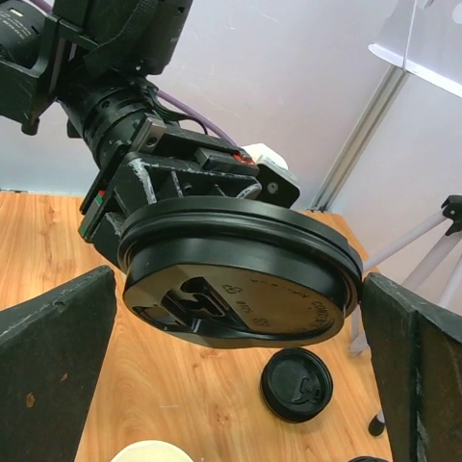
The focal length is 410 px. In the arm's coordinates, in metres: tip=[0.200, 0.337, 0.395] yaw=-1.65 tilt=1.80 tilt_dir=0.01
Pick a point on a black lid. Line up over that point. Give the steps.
Black lid: pixel (295, 377)
Spot straight below the gripper: below the image
Gap right in the image ≈ 0.193 m
Gap up in the image ≈ 0.216 m
Image right, in the arm's axes = (cos(yaw), sin(yaw)) = (cos(-1.65), sin(-1.65)) = (-0.079, -0.997)
Image up, in the arm's axes = (-sin(yaw), cos(yaw)) = (0.997, -0.079)
Move = gap right × image right + gap up × image up = 0.193 × (-0.079, -0.997) + 0.216 × (0.997, -0.079) = (0.200, -0.209) m
Target = tip + move = (0.200, 0.337) + (0.200, -0.209) = (0.400, 0.128) m
Distance to move = √(0.200² + (-0.209)²) = 0.289 m
Lined up before the move (within 0.02 m)? 0.289 ≥ 0.02, so no
